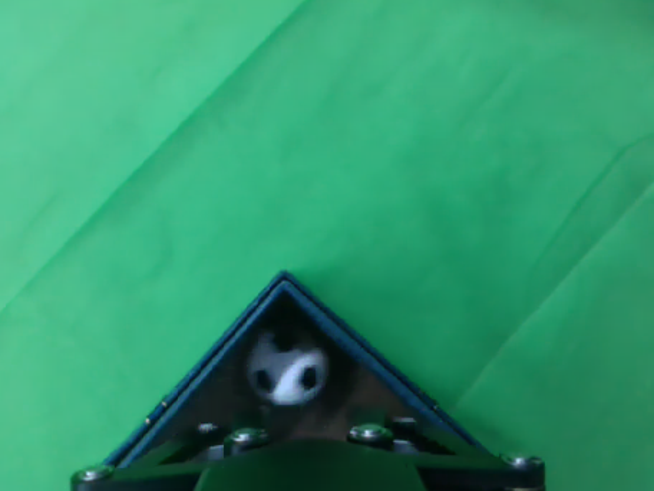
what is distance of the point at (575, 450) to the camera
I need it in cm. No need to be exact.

33

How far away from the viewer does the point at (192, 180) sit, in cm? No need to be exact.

32

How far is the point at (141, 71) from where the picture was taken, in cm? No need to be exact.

32

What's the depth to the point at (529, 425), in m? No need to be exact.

0.33

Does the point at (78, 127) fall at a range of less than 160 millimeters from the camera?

no

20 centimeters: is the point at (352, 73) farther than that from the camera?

yes

